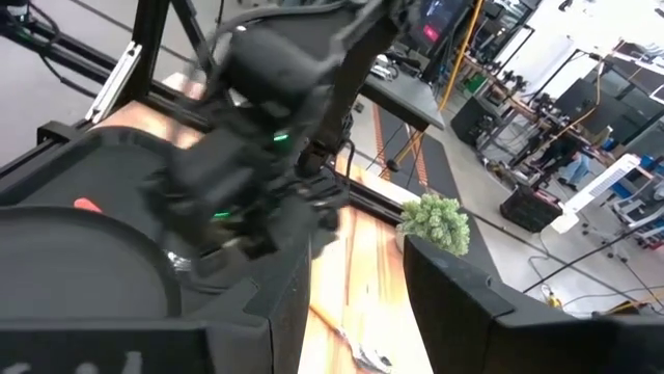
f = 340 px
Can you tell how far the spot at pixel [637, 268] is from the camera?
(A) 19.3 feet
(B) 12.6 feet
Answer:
(B)
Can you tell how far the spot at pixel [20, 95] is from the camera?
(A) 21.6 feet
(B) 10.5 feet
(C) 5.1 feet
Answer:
(C)
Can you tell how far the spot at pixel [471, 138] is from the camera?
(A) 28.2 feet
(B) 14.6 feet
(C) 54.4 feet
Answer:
(B)
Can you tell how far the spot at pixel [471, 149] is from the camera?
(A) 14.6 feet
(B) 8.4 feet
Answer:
(A)
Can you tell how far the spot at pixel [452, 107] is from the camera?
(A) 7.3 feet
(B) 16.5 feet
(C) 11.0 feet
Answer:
(B)
